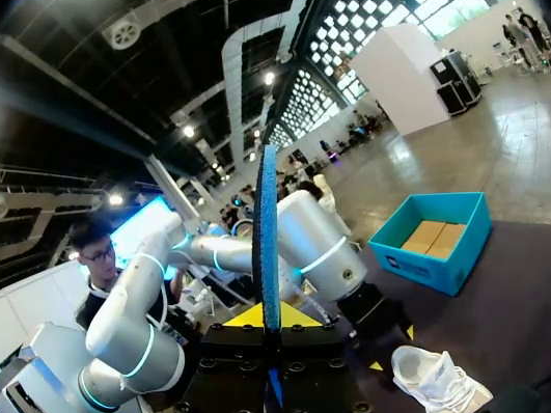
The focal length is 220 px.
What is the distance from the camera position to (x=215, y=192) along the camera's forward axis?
7019 mm

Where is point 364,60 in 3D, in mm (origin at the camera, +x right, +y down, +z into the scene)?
(2360, -3950, 4539)

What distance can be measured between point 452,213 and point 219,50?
556.8 centimetres

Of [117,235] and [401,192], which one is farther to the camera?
[401,192]

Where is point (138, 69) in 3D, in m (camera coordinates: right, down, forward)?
(-2.797, -2.922, 3.193)

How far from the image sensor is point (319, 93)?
6744 mm

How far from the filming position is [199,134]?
22.249ft

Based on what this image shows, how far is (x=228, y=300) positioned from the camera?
341.2 cm

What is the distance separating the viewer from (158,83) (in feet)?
12.922

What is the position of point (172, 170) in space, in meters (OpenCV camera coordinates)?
(-3.358, -1.222, 6.561)

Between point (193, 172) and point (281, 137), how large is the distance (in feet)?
10.688

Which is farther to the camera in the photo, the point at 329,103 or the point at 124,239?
the point at 329,103

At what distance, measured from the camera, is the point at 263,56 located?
17.265 feet

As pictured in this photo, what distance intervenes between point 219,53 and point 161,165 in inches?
140.96

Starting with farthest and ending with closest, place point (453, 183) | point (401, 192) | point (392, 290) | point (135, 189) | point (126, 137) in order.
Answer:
point (135, 189)
point (126, 137)
point (401, 192)
point (453, 183)
point (392, 290)

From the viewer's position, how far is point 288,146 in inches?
278.88

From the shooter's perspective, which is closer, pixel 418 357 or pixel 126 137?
pixel 418 357

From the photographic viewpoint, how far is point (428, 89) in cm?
379.5

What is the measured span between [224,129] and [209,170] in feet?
5.031

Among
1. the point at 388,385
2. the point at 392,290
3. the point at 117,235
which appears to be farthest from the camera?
the point at 117,235

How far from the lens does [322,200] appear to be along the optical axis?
215.6 cm

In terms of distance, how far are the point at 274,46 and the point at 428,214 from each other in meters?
6.427

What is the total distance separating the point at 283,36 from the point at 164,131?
437.3 centimetres
